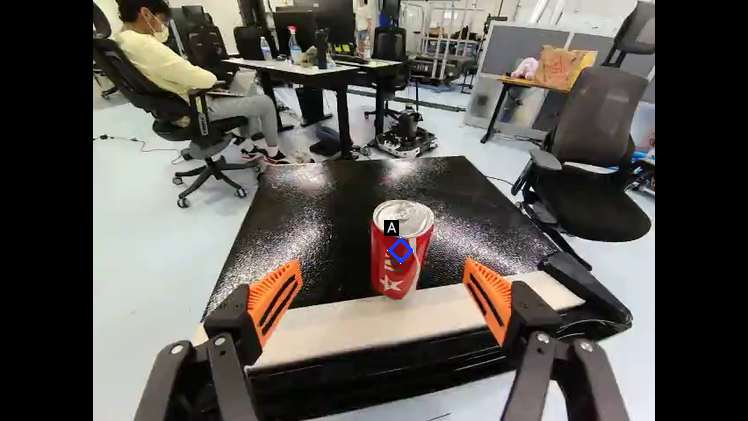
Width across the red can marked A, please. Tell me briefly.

Approximately 2.1 inches.

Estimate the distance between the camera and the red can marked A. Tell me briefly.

7.1 inches or so.

